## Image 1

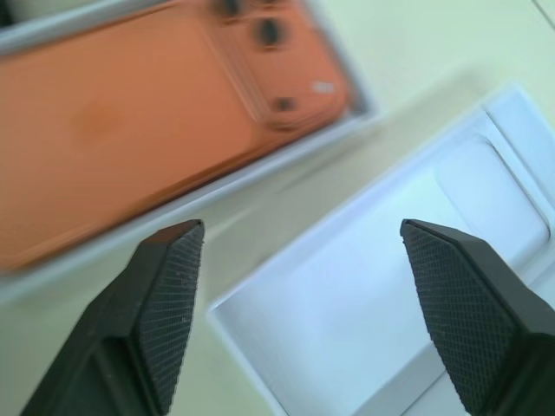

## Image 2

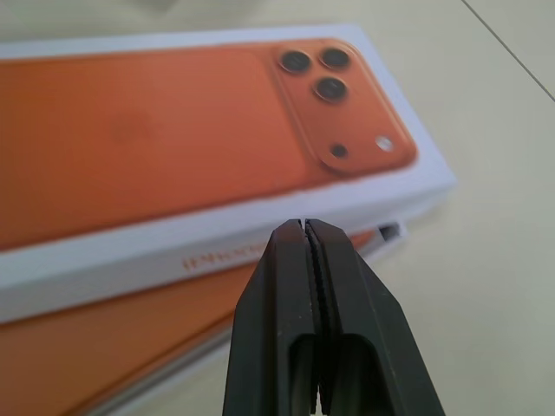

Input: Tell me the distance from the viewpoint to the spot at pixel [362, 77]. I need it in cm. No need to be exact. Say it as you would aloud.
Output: fifteen centimetres
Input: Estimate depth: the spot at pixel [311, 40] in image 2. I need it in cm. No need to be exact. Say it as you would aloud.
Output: sixteen centimetres
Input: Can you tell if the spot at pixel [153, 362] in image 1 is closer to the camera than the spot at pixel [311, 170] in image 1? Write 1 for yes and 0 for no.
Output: 1
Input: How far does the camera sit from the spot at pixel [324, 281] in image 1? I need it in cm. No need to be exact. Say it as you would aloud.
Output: eighteen centimetres
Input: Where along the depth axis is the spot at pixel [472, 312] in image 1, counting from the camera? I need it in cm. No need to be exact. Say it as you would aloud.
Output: seven centimetres
